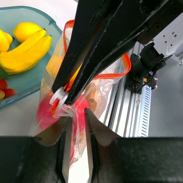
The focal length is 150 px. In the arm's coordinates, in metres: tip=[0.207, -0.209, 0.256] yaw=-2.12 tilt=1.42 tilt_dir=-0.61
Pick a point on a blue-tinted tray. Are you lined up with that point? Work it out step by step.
Blue-tinted tray: pixel (24, 81)
Where the gripper would land if lowered straight down: (43, 151)
Error right in the image ≈ -0.076 m
Error up in the image ≈ 0.174 m
Image right, in the arm's axes = (cos(yaw), sin(yaw)) = (cos(-2.12), sin(-2.12)) = (-0.522, -0.853)
Image up, in the arm's axes = (-sin(yaw), cos(yaw)) = (0.853, -0.522)
Move = error right × image right + error up × image up = -0.076 × (-0.522, -0.853) + 0.174 × (0.853, -0.522) = (0.188, -0.026) m
Target = tip + move = (0.207, -0.209) + (0.188, -0.026) = (0.395, -0.235) m
Length of the move = √(0.188² + (-0.026)²) = 0.190 m
Lined up (within 0.02 m)? 0.190 ≥ 0.02, so no
